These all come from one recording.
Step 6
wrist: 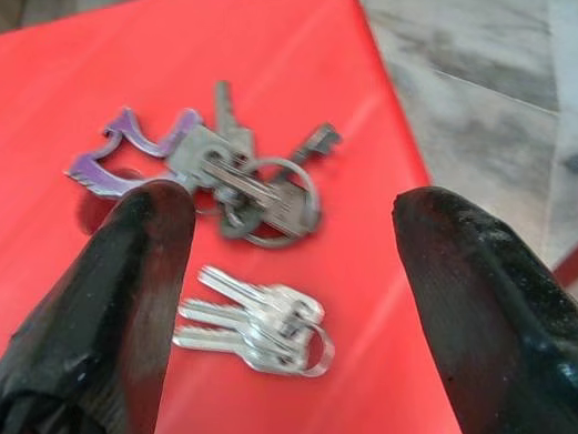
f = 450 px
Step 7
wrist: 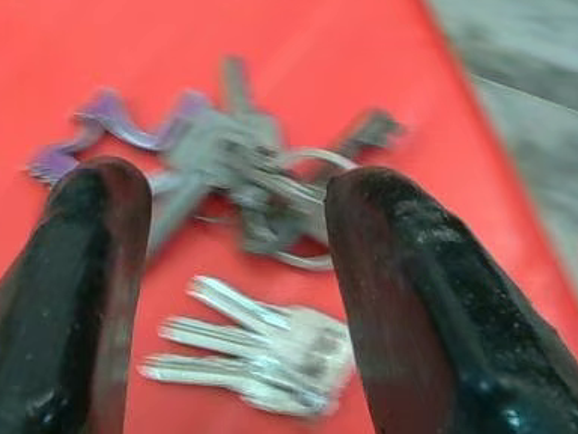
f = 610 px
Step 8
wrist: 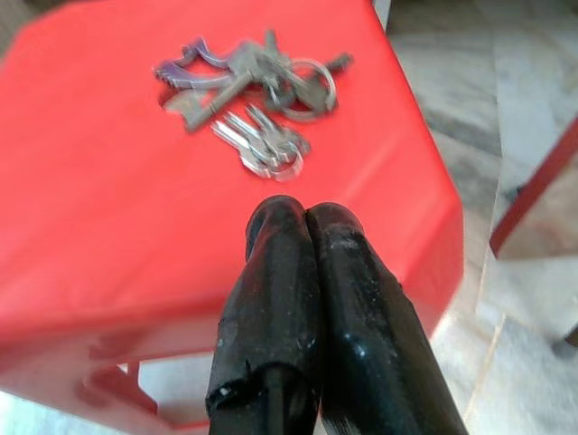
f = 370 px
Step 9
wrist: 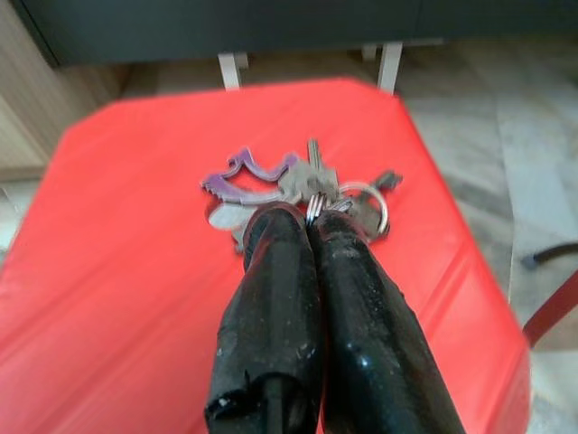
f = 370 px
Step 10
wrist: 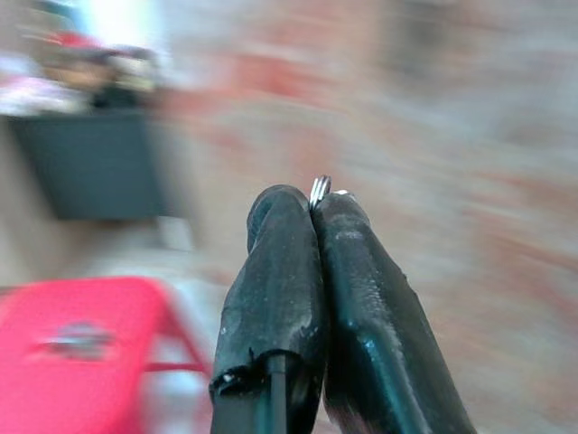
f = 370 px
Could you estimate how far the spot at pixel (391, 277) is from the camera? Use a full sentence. The spot at pixel (391, 277) lies at roughly 2.4 inches from the camera.
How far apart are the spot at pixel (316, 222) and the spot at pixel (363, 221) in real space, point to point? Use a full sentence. The distance from the spot at pixel (316, 222) to the spot at pixel (363, 221) is 0.4 inches.
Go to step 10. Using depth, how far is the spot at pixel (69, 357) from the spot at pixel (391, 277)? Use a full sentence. The real-world distance between the spot at pixel (69, 357) and the spot at pixel (391, 277) is approximately 22.8 inches.
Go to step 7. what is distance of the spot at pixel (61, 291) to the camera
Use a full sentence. The spot at pixel (61, 291) appears at a camera distance of 2.3 inches.
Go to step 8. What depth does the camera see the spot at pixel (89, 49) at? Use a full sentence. The range from the camera to the spot at pixel (89, 49) is 9.7 inches.
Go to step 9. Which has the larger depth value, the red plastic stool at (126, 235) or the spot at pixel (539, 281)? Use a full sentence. Depth comparison of the red plastic stool at (126, 235) and the spot at pixel (539, 281): the farther is the spot at pixel (539, 281).
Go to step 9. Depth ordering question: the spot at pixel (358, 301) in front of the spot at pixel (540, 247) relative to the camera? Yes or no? yes
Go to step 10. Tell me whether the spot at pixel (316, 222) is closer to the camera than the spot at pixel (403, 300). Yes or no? no
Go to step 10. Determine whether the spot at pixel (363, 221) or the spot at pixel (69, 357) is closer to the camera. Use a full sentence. Weighing the spot at pixel (363, 221) against the spot at pixel (69, 357) for camera distance, the nearer is the spot at pixel (363, 221).
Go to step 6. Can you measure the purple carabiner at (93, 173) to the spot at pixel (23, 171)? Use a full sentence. The distance of the purple carabiner at (93, 173) from the spot at pixel (23, 171) is about 1.5 inches.
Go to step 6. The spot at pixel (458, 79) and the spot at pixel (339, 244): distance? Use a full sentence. distance from the spot at pixel (458, 79) to the spot at pixel (339, 244) is roughly 25.9 inches
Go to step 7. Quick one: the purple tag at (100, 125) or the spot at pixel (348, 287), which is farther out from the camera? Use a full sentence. Of the pair the spot at pixel (348, 287) and the purple tag at (100, 125), the one farther out is the purple tag at (100, 125).
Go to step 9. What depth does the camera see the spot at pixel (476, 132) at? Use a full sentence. The z-distance from the camera to the spot at pixel (476, 132) is 35.0 inches.
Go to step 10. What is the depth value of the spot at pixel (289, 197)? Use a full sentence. Seen from the camera, the spot at pixel (289, 197) lies at a depth of 3.3 inches.
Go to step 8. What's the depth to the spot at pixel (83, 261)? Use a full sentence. The spot at pixel (83, 261) lies at roughly 6.2 inches from the camera.
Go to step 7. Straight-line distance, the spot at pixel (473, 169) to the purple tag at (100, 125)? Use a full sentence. A straight line from the spot at pixel (473, 169) to the purple tag at (100, 125) would be 4.8 inches long.
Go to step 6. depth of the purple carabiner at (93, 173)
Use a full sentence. Along the camera's viewing axis, the purple carabiner at (93, 173) is 7.3 inches out.
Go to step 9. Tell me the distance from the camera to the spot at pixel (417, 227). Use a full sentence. The z-distance from the camera to the spot at pixel (417, 227) is 7.7 inches.
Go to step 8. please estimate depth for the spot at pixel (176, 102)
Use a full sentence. The depth of the spot at pixel (176, 102) is 8.1 inches.
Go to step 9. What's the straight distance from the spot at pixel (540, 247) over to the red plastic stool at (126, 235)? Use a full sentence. The red plastic stool at (126, 235) lies at a distance from the spot at pixel (540, 247) of about 30.2 inches.
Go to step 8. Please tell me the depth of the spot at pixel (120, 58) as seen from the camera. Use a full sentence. The estimated depth of the spot at pixel (120, 58) from the camera is 9.3 inches.
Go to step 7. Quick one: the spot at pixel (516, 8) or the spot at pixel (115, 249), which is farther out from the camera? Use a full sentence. Checking the spot at pixel (115, 249) against the spot at pixel (516, 8), the farther from the camera turns out to be the spot at pixel (516, 8).
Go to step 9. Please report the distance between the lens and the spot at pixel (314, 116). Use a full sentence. The spot at pixel (314, 116) sits 10.5 inches from the camera.
